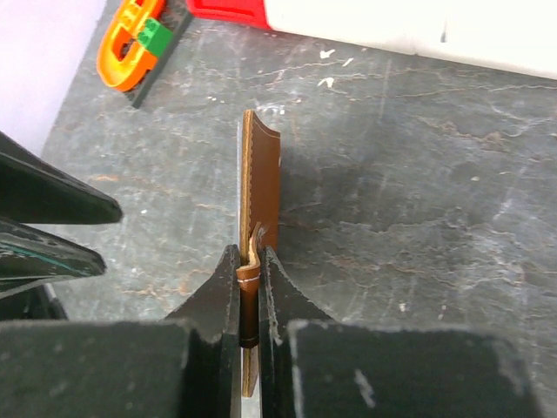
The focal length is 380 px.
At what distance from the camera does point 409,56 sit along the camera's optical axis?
0.778ft

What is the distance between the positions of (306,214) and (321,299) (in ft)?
0.185

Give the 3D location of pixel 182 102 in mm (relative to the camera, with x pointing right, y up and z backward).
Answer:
(-99, 109, -380)

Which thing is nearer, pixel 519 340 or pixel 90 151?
pixel 519 340

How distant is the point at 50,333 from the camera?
3.2 centimetres

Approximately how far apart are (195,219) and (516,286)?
0.233 m

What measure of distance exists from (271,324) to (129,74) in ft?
1.358

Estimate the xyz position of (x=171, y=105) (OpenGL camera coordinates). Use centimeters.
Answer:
(-11.5, 10.9, -39.3)

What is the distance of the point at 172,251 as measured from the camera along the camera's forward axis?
1.082ft

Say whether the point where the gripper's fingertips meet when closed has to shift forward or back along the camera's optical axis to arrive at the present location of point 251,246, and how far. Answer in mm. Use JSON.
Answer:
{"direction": "back", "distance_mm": 23}

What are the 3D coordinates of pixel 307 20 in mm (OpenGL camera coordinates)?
(19, 124, -249)

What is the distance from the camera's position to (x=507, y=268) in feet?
0.587

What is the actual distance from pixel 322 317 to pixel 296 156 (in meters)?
0.200

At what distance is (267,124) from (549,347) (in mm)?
220

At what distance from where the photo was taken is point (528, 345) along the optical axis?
0.167 metres

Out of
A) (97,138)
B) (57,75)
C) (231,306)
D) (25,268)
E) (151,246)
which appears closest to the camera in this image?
(231,306)

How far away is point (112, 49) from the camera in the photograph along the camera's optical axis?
458mm

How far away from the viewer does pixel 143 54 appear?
40.4 cm

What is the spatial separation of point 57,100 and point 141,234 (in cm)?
46.6

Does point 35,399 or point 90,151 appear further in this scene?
point 90,151

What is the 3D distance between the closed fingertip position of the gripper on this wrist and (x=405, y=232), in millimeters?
102

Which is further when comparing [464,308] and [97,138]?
[97,138]

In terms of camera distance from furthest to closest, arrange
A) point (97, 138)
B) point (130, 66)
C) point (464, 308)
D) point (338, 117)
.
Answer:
point (97, 138) → point (130, 66) → point (338, 117) → point (464, 308)

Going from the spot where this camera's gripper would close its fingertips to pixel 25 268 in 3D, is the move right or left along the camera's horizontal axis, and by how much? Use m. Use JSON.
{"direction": "left", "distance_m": 0.099}

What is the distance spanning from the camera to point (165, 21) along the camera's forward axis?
0.423 meters

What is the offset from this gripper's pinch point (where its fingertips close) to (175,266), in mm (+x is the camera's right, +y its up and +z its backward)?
(-79, -32, -174)

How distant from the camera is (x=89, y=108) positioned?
52.5 centimetres
